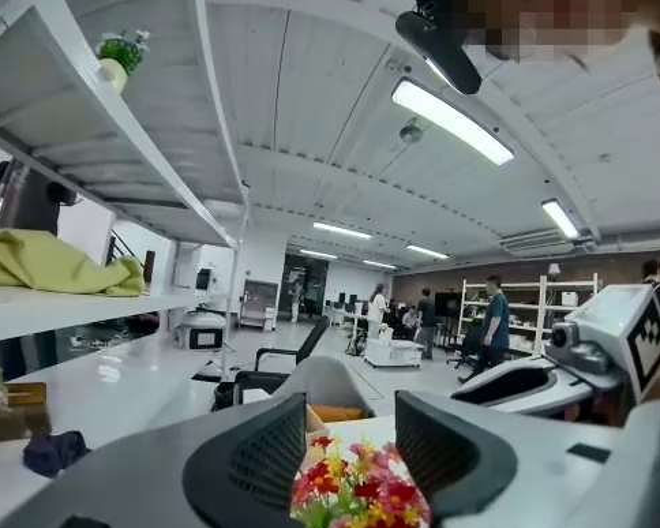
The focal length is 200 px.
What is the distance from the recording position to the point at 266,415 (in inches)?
2.44

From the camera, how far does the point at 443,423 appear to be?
0.165ft

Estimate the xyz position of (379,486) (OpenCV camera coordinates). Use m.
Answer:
(0.037, 0.176, 0.103)

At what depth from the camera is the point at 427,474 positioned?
0.159 feet

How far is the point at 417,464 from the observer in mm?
56

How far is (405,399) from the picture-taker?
76mm

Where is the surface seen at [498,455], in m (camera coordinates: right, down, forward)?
(0.045, 0.050, 0.030)

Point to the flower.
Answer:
(360, 510)

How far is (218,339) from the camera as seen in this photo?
1084mm

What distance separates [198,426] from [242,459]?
0.018 m

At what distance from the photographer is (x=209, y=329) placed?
1050mm

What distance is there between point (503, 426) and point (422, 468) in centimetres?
3.9

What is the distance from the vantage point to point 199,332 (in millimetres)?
1014
